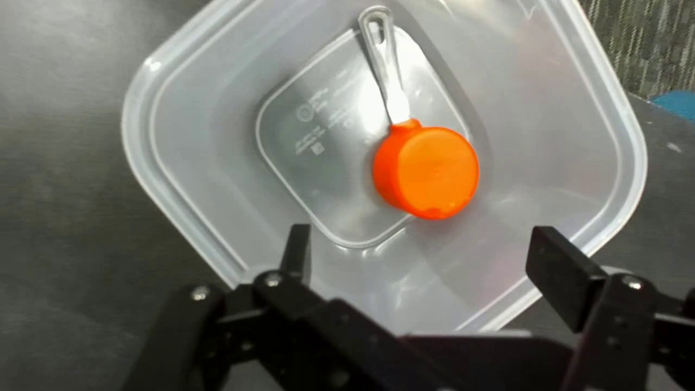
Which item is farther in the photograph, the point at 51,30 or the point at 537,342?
the point at 51,30

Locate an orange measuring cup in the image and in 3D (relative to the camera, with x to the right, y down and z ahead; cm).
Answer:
(436, 173), at (4.8, -1.2, 21.6)

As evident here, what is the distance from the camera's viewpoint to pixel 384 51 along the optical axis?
233mm

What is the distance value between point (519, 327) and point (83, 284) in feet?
0.958

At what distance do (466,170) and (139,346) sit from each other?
0.226 meters

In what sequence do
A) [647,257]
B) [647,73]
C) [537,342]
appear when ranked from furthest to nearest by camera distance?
[647,73], [647,257], [537,342]

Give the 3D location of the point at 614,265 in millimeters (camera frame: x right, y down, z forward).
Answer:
(193, 51, 290)

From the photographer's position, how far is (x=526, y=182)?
0.253m

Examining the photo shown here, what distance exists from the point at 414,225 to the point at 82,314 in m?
0.211

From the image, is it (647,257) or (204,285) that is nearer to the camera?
(204,285)

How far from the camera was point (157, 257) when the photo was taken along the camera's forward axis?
0.241 meters

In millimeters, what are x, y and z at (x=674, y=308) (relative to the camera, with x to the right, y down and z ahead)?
(91, 31, 112)

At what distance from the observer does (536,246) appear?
15.3cm

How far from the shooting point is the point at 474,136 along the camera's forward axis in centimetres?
25.5

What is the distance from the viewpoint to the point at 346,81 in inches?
9.29

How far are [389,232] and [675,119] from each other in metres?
0.211

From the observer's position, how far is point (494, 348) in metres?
0.090

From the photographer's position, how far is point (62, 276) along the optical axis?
0.771ft

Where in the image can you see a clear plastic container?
[217, 130]
